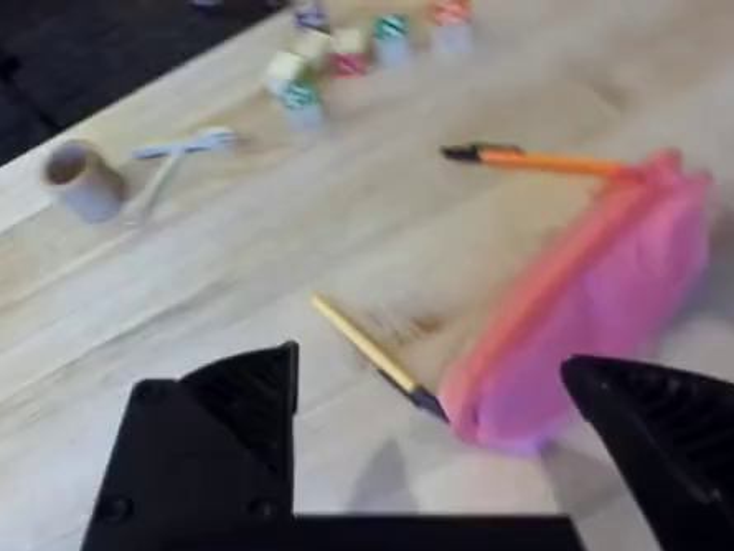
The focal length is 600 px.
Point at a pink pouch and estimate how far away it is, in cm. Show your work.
Location: (591, 302)
Endpoints: (465, 440), (706, 175)
Apparent size = √((706 - 465)² + (440 - 175)²) = 358 px
Actual size ≈ 23.8 cm
Distance from the camera = focal length × actual size / apparent size = 600 × 23.8 / 358 = 39.9 cm
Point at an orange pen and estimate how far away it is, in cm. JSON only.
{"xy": [498, 155], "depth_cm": 51.6}
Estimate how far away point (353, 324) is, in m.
0.487
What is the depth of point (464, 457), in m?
0.425
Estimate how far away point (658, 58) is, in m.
0.525
